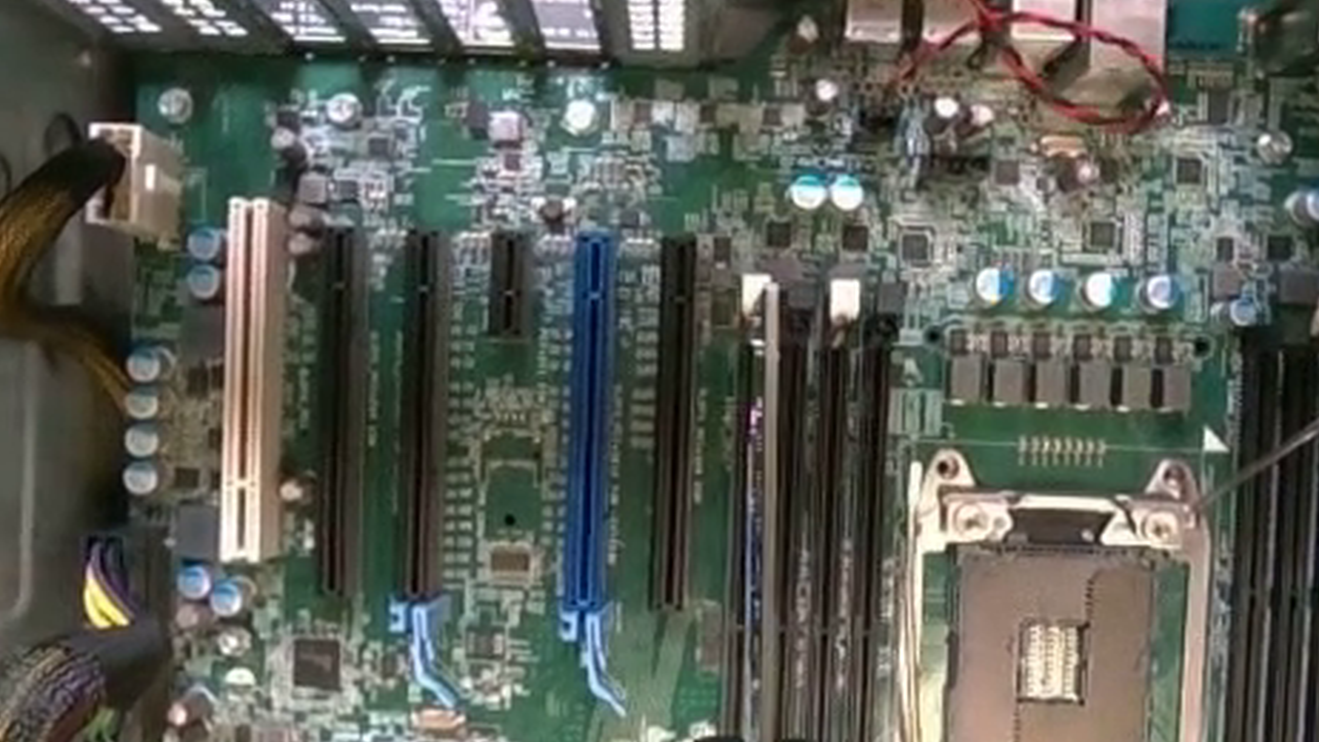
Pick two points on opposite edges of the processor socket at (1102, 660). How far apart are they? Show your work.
Physical size ≈ 6.4 cm
Edges: (950, 655), (1206, 664)
Apparent size = √((1206 - 950)² + (664 - 655)²) = 256 px
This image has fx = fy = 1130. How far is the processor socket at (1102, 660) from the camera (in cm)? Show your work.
Distance from the camera = focal length × physical size / apparent size = 1130 × 6.4 / 256 = 28.2 cm
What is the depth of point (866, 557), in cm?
27.5
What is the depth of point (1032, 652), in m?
0.278
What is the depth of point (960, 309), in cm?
27.6
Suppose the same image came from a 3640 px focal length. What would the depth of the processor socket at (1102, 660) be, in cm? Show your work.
Distance from the camera = focal length × physical size / apparent size = 3640 × 6.4 / 256 = 91.0 cm
